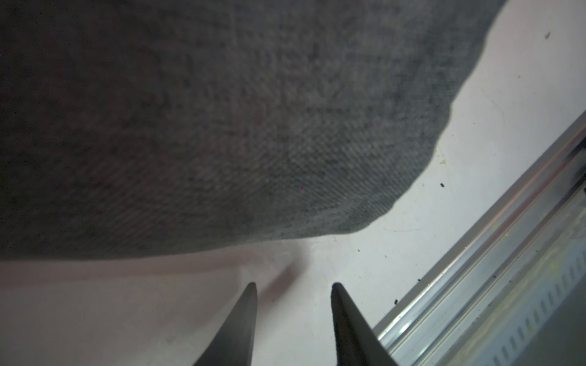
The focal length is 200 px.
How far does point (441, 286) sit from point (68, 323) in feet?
0.70

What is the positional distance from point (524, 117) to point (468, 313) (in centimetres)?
14.7

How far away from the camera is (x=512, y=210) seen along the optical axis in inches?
6.44

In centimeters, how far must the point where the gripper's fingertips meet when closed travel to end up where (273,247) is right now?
2.5

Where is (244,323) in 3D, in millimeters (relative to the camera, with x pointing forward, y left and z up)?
(71, 17, -47)

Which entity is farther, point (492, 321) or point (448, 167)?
point (492, 321)

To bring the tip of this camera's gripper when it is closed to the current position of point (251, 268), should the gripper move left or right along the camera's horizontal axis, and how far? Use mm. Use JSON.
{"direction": "left", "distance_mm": 22}

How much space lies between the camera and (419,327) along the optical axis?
0.15 m

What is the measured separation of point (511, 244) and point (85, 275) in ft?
0.92

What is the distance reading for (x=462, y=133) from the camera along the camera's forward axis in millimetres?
139

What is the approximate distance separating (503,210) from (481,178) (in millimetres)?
38

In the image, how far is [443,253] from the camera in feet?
0.48

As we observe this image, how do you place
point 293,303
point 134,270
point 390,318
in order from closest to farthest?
point 134,270, point 293,303, point 390,318

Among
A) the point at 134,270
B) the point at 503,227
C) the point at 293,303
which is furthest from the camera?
the point at 503,227

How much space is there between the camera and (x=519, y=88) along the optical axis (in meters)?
0.15

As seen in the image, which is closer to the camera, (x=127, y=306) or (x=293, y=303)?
(x=127, y=306)

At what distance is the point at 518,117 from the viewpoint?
0.502 feet

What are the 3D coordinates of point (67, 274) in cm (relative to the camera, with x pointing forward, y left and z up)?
(8.6, 9.5, -3.7)

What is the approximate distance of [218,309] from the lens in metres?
0.10

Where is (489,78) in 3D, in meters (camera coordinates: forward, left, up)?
(0.140, -0.134, 0.065)

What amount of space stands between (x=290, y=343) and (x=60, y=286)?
112 mm

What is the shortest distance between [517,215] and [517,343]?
0.11 metres

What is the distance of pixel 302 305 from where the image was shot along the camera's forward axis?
0.12 m

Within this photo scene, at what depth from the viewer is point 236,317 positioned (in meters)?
0.07

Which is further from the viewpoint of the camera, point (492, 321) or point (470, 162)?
point (492, 321)

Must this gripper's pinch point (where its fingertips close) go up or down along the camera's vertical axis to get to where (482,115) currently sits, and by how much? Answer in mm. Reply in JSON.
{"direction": "up", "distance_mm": 93}

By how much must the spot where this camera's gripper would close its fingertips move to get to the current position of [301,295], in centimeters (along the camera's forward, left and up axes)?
(2.2, -0.4, -1.2)
